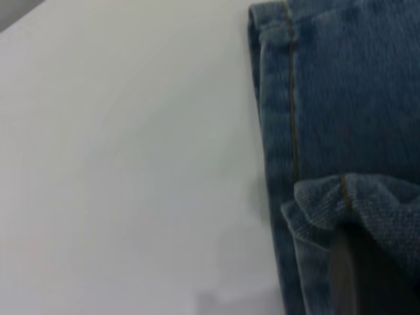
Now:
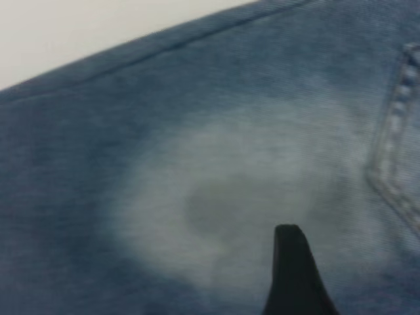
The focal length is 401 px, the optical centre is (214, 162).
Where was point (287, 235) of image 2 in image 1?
on the gripper
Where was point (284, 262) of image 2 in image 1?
on the gripper
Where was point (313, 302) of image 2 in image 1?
on the gripper
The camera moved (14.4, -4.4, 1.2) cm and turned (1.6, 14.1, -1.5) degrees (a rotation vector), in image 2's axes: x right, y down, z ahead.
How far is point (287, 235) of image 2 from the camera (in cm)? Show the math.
In image 1: it moves with the camera, so can't triangulate
Estimated depth ≈ 11.7 cm
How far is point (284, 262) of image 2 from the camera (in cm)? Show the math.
In image 1: it moves with the camera, so can't triangulate
Estimated depth ≈ 10.1 cm
